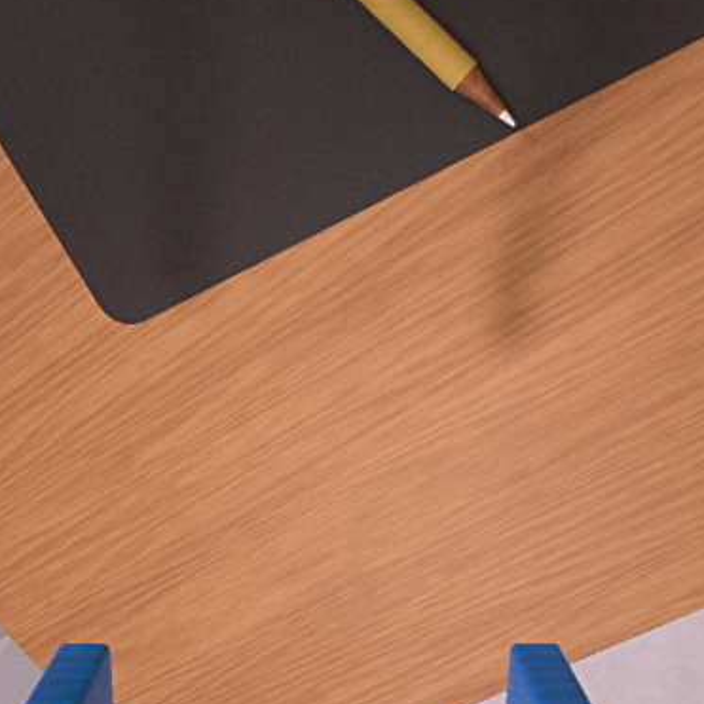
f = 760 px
<question>I need to know which of the surface at (655,357) and the pen located at (407,21) is closer to the gripper fingertips. Reply in plain English.</question>
<answer>Given the surface at (655,357) and the pen located at (407,21), the closer one to the gripper is the surface at (655,357).</answer>
<question>Report the horizontal and vertical correction that brings the gripper in line with the surface at (397,382). [mm] Reply in plain English.</question>
<answer>Getting the TCP in line with the surface at (397,382) takes 25 mm right and 41 mm up.</answer>
<question>Project the fingertip-to-surface at (399,606) vector onto the approach axis: how long is it (mm)? Reply in plain English.</question>
<answer>The remaining forward travel before the fingers are even with the surface at (399,606) is 94 mm.</answer>
<question>Identify whether the surface at (399,606) is left or right of the gripper in the image. Reply in plain English.</question>
<answer>Aligning the TCP with the surface at (399,606) requires a shift to the right.</answer>
